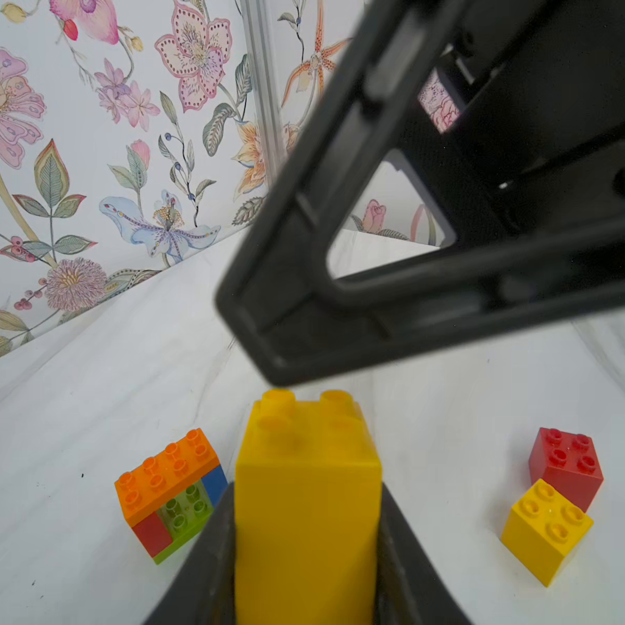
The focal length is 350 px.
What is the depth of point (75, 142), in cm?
51.6
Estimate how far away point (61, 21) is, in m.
0.470
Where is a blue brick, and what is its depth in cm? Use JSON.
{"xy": [212, 480], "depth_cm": 25.1}
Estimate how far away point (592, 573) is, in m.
0.217
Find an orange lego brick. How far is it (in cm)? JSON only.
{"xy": [146, 487], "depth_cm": 23.3}
